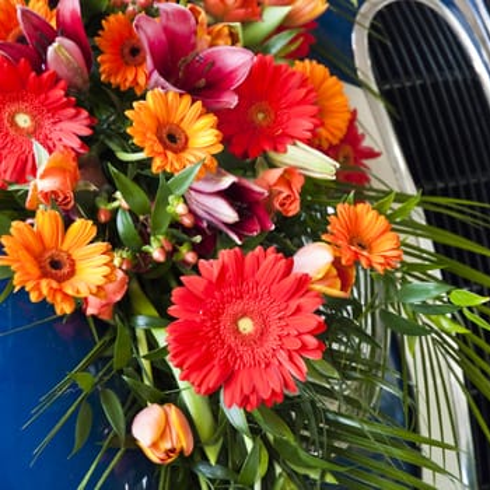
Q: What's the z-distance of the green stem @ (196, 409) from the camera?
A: about 142 centimetres
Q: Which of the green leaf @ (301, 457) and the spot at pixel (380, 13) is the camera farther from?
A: the spot at pixel (380, 13)
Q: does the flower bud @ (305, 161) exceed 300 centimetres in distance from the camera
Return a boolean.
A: false
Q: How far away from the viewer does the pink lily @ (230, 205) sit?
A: about 141 centimetres
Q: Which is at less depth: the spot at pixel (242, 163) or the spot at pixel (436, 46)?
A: the spot at pixel (242, 163)
